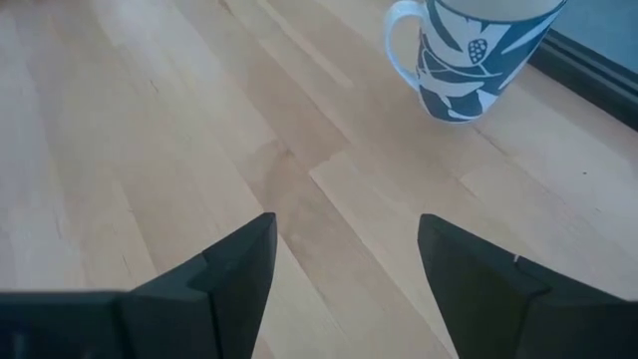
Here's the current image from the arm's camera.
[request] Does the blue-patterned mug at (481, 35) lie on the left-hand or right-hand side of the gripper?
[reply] Right
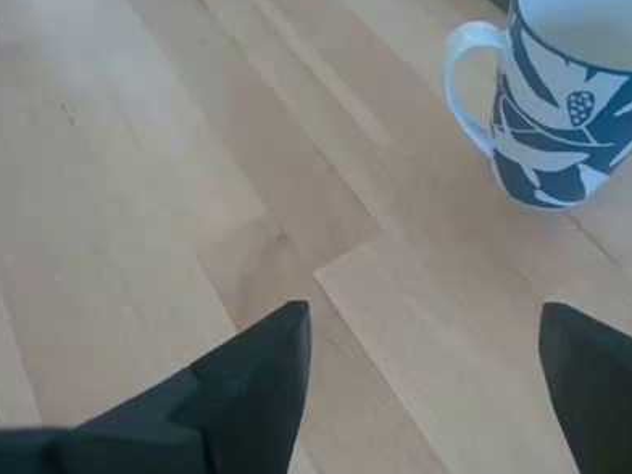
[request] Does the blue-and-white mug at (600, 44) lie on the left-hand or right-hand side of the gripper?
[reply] Right
